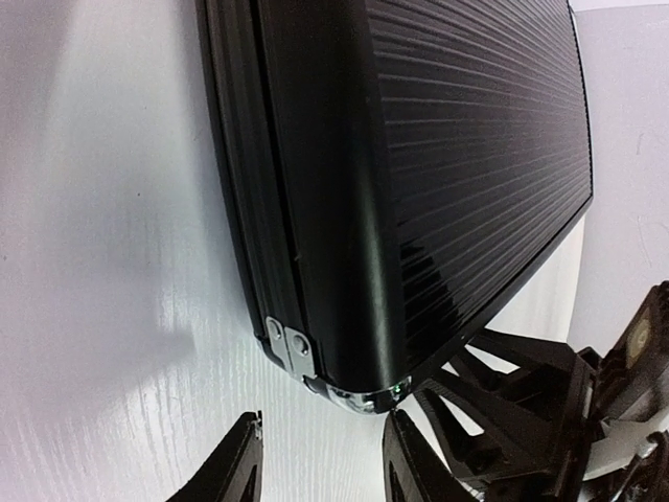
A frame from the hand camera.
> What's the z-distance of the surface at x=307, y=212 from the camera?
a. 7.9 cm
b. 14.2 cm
a
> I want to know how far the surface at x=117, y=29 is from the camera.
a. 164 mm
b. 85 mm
b
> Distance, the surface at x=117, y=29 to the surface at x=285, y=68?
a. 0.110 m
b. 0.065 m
b
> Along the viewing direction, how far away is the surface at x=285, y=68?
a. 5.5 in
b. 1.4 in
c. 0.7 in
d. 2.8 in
d
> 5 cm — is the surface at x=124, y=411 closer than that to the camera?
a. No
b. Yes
a
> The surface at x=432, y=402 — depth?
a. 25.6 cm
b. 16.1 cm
b
